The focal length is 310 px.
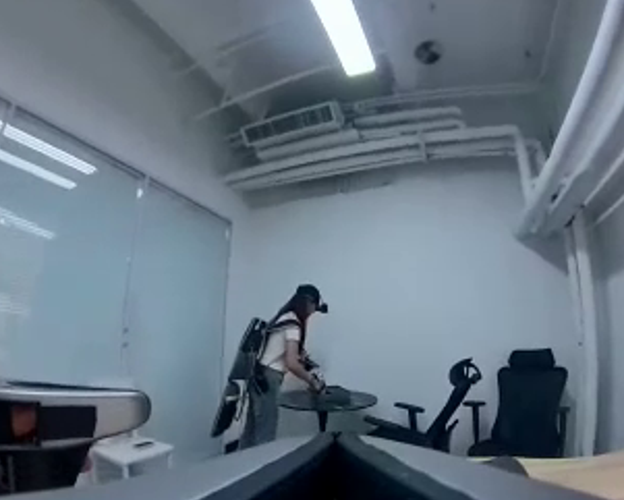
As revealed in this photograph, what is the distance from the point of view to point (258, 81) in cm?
261.6

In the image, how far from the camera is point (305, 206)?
3.133 meters

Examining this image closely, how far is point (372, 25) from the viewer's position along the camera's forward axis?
1.948 metres

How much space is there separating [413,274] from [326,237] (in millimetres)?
884

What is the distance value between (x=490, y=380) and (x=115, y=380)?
2681 millimetres

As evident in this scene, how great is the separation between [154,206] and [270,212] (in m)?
1.228

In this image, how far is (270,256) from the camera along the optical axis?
3085 millimetres

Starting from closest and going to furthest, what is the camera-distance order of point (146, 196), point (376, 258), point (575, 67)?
1. point (575, 67)
2. point (146, 196)
3. point (376, 258)

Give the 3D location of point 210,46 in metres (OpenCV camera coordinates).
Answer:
(-0.821, -1.620, 2.262)

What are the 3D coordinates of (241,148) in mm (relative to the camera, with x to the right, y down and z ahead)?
(-776, -1115, 3369)

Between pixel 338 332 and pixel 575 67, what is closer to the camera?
pixel 575 67

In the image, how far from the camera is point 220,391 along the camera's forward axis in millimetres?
2662

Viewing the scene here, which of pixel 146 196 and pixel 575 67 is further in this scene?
pixel 146 196

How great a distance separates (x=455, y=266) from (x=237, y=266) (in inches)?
80.70

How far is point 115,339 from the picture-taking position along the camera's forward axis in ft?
6.156

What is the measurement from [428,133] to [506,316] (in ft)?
5.123

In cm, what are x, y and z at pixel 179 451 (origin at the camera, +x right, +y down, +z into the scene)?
(-108.2, 155.6, 209.9)

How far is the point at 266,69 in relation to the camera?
247.7cm

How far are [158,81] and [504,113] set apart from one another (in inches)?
115.54

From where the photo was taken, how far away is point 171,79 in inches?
98.22

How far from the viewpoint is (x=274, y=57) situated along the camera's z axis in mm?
2352

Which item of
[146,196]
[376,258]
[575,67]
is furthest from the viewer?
[376,258]

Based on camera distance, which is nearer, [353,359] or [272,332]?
[272,332]
